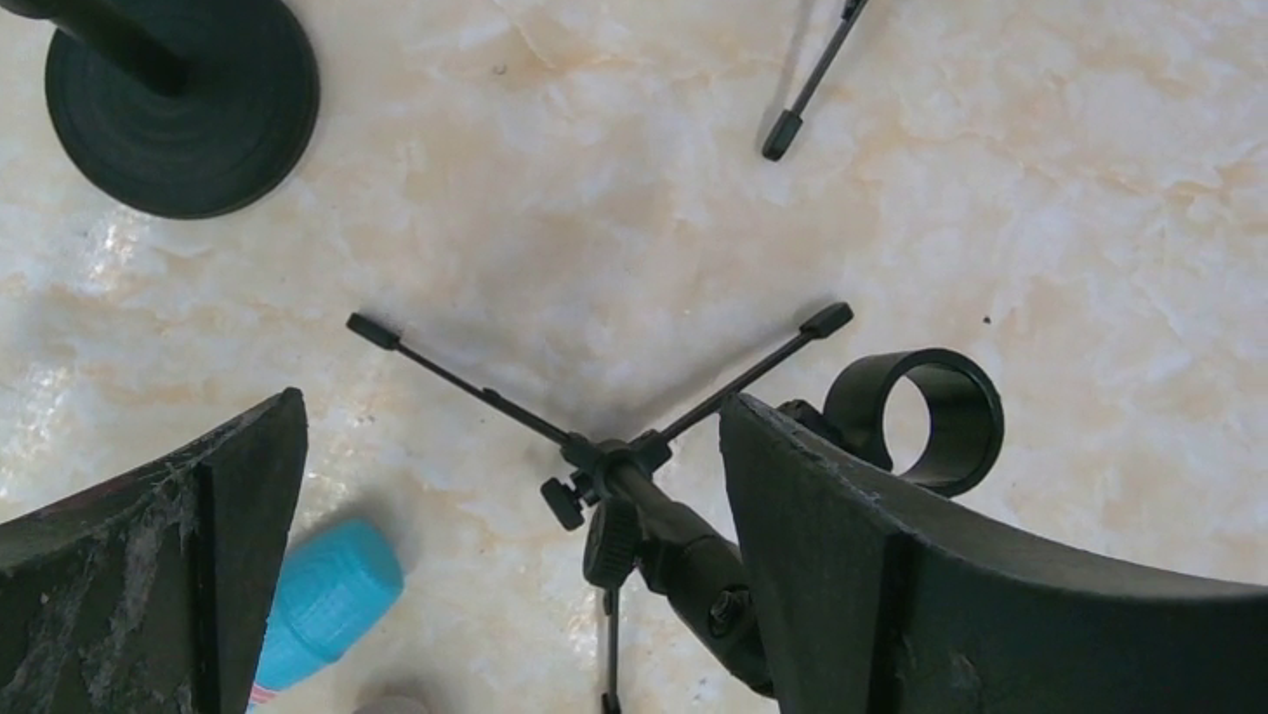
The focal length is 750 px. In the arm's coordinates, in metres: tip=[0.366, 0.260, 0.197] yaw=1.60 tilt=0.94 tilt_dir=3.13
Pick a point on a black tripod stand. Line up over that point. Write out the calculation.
Black tripod stand: at (652, 535)
Where the gripper would land: (496, 378)
Offset right in the picture ≈ 0.049 m
Offset up in the picture ≈ -0.047 m
Picture right, in the arm's axes = (cos(yaw), sin(yaw)) = (cos(1.60), sin(1.60)) = (-0.029, 1.000)
Picture up, in the arm's axes = (-sin(yaw), cos(yaw)) = (-1.000, -0.029)
Move = offset right * picture right + offset up * picture up = 0.049 * (-0.029, 1.000) + (-0.047) * (-1.000, -0.029) = (0.046, 0.050) m
Target = tip + move = (0.366, 0.260) + (0.046, 0.050) = (0.412, 0.310) m
Length of the move = sqrt(0.046^2 + 0.050^2) = 0.068 m
Already lined up (within 0.02 m)? 0.068 >= 0.02, so no
